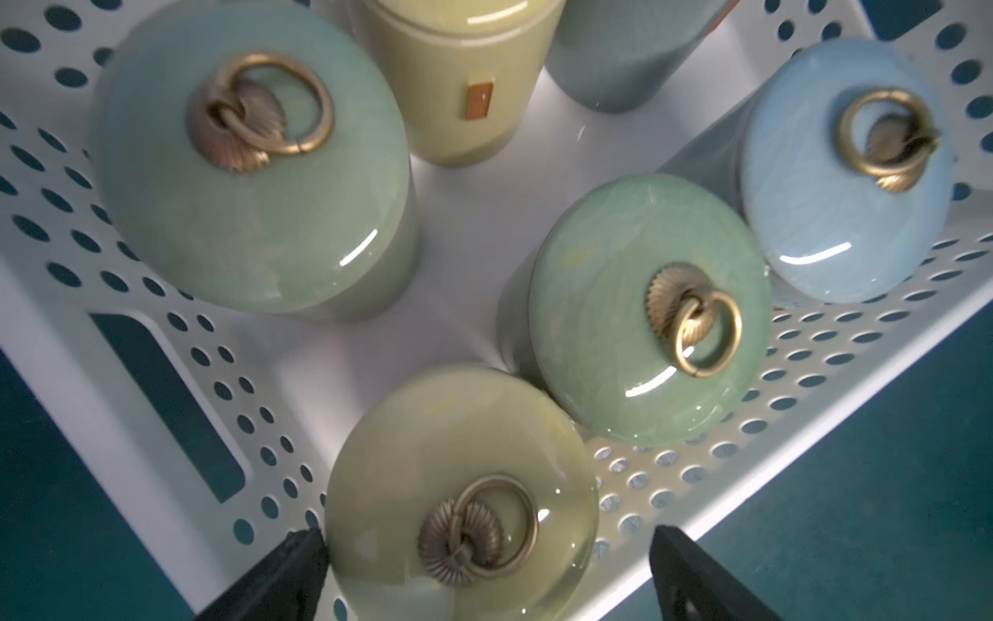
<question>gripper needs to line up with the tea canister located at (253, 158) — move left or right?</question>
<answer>left</answer>
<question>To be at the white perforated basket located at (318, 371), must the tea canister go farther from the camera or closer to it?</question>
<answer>farther</answer>
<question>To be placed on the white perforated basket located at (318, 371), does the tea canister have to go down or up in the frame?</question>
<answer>down</answer>
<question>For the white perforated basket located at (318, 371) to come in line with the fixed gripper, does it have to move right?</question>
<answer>Yes</answer>
